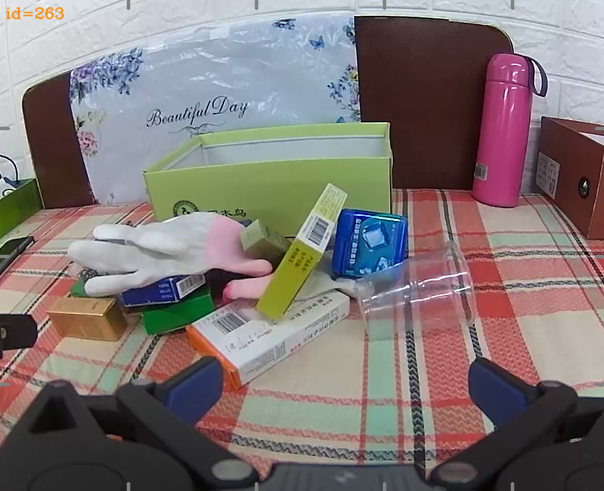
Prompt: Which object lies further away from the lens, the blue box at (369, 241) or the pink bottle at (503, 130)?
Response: pink bottle

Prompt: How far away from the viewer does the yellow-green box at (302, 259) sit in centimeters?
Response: 24.7

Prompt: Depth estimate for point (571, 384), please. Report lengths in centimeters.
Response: 20.9

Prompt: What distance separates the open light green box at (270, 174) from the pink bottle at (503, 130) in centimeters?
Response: 28.8

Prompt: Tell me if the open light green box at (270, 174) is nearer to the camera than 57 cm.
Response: yes

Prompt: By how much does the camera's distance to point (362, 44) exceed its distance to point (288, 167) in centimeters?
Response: 7.6

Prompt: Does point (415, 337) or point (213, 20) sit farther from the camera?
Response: point (213, 20)

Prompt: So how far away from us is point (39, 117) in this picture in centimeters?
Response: 59.6

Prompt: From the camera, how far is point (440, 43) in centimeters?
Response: 43.8

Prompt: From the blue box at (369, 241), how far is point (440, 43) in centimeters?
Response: 32.0

